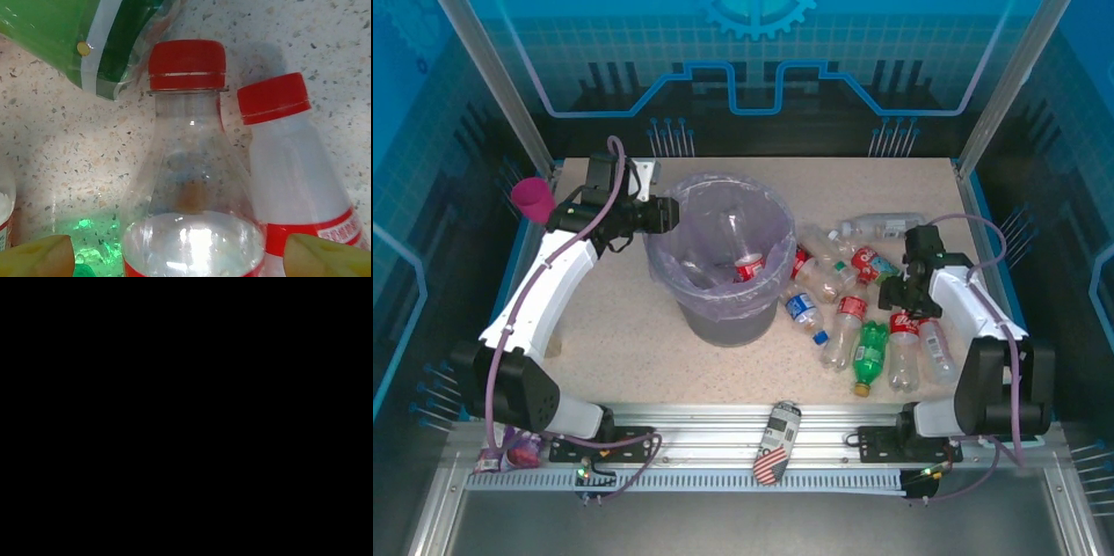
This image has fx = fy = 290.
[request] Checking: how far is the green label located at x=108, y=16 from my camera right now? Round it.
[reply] 3 inches
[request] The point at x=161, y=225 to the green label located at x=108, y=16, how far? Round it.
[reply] 3 inches
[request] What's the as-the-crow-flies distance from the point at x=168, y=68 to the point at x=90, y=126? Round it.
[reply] 2 inches
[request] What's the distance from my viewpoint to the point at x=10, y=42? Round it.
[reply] 5 inches
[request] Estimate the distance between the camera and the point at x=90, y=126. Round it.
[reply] 6 inches
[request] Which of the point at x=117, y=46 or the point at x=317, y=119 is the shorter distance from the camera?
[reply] The point at x=117, y=46
